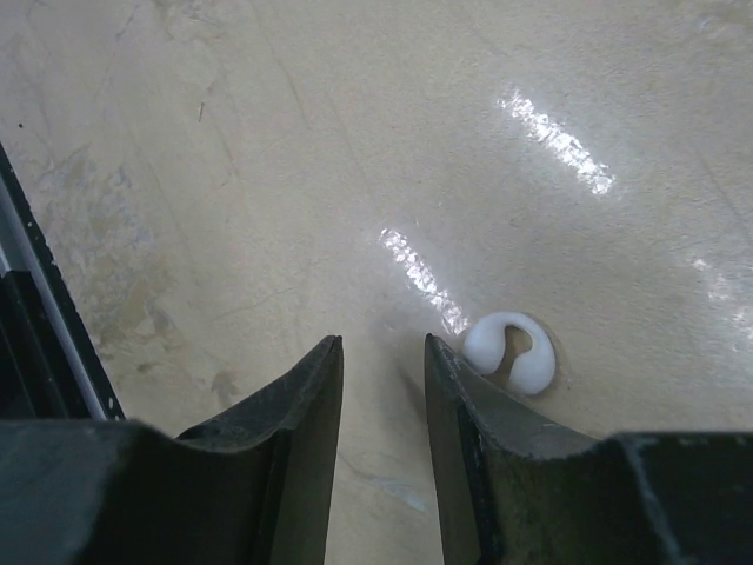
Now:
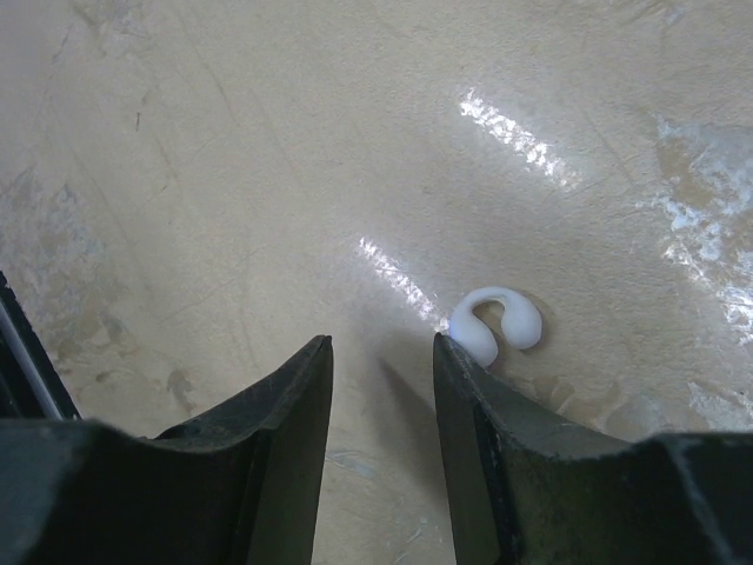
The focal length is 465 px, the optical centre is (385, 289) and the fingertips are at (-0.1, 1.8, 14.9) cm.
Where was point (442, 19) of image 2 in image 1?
[549, 40]
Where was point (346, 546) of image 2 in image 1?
out of view
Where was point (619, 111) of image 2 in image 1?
[745, 163]
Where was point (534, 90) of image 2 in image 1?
[647, 128]
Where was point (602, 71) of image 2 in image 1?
[730, 116]
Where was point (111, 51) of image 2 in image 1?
[178, 35]
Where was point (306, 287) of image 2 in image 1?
[370, 307]
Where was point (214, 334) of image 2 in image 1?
[266, 342]
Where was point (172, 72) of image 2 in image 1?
[242, 64]
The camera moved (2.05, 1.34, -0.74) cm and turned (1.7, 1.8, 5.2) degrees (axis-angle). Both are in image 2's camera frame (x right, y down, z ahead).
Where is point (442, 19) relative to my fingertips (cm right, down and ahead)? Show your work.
In image 1: (549, 40)
Lens distortion: small
Corrected for the turn = (549, 40) rotated by (-1.7, -1.8, -5.2) degrees = (508, 47)
Parallax in x = 508 - 442 = 66 px
Pixels from centre = 508 - 385 = 123 px
Depth = (focal length · move right - pixels from centre · move ahead) / parallax = (465 · 2.05 - 123 · (-0.74)) / 66 = (953.25 - (-91.02)) / 66 = 1044.27 / 66 = 15.8 cm
Right of the camera = (x - centre x) · depth / focal length = (442 - 385) · 15.8 / 465 = 1.9 cm
Down from the camera = (y - centre y) · depth / focal length = (19 - 289) · 15.8 / 465 = -9.2 cm
From the fingertips = (right, down, depth) - fingertips = (1.9, -9.2, 15.8) - (-0.1, 1.8, 14.9) = (2.0, -11.0, 0.9) cm
Between the fingers? no
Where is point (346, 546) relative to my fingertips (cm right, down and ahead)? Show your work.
In image 1: out of view, so can't triangulate
Depth ≈ 17.1 cm
Right of the camera ≈ -1.5 cm
Down from the camera ≈ 9.6 cm
From the fingertips = (right, down, depth) - fingertips = (-1.5, 9.6, 17.1) - (-0.1, 1.8, 14.9) = (-1.4, 7.8, 2.2) cm
Between the fingers? no
